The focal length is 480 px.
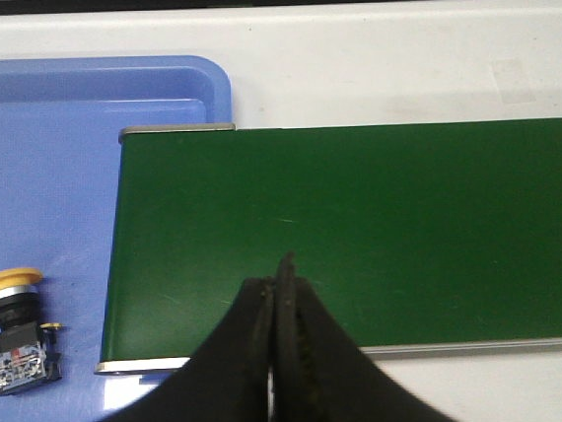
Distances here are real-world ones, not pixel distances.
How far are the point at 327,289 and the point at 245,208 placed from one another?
0.240ft

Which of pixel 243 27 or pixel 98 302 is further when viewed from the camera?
pixel 243 27

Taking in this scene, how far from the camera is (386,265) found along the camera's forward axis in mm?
300

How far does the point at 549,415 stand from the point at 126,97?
40.2 centimetres

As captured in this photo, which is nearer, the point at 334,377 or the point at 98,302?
the point at 334,377

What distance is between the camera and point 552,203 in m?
0.32

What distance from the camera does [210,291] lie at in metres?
0.29

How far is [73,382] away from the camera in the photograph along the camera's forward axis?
333 millimetres

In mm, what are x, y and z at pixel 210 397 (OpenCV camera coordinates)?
(-10, 26, 67)

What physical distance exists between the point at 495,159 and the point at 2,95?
1.287ft

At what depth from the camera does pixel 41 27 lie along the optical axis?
17.81 inches

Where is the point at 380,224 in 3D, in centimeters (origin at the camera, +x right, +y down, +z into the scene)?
(6.3, 0.8, 31.0)

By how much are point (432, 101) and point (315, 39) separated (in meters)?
0.12

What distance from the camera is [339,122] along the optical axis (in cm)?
42.0

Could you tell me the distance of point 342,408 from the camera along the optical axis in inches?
2.56

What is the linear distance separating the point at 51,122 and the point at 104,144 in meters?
0.05

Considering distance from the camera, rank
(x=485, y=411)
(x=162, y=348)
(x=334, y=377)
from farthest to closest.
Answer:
(x=485, y=411)
(x=162, y=348)
(x=334, y=377)

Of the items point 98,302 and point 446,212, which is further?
point 98,302

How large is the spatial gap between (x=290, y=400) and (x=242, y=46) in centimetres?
41.7

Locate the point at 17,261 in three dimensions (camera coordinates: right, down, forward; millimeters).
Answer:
(-197, 38, 363)

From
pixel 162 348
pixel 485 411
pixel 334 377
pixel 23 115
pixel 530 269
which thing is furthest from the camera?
pixel 23 115

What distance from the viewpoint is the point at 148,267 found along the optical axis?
0.970 feet

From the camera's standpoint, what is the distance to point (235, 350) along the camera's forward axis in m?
0.08
